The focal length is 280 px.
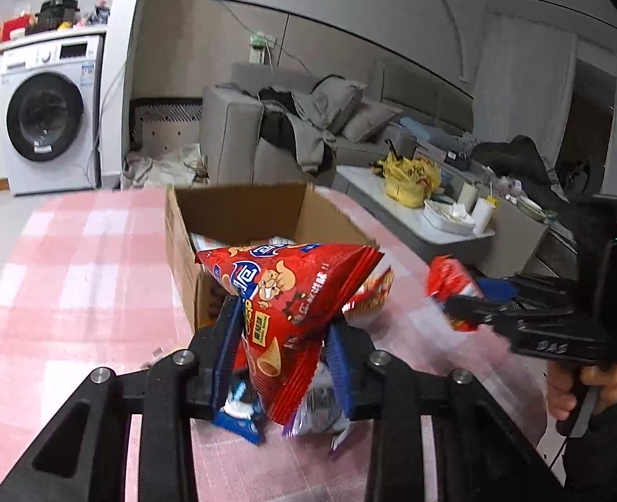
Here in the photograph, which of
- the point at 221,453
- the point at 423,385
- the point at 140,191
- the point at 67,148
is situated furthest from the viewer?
the point at 67,148

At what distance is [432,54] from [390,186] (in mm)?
3306

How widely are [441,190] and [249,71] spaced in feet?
5.865

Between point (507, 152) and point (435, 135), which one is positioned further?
point (435, 135)

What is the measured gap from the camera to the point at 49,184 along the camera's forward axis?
1.262m

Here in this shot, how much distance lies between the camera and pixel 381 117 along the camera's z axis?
231.7 cm

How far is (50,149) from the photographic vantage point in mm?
1115

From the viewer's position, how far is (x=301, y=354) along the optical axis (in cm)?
10.7

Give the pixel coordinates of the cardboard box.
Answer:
[243,214]

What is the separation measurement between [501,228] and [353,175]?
95.3 centimetres

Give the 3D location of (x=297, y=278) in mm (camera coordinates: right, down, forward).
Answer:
(-4, 11, 108)

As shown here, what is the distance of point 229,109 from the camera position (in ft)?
4.375

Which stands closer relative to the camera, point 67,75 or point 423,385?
point 423,385

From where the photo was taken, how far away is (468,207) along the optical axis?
1.417 meters

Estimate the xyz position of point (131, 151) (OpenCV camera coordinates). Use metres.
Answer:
(-1.511, -0.844, 1.998)

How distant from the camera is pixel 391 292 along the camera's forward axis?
0.446 meters

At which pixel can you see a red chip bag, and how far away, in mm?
(289, 296), 105 mm

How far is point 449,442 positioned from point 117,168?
2013 mm

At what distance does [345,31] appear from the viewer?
2288 millimetres
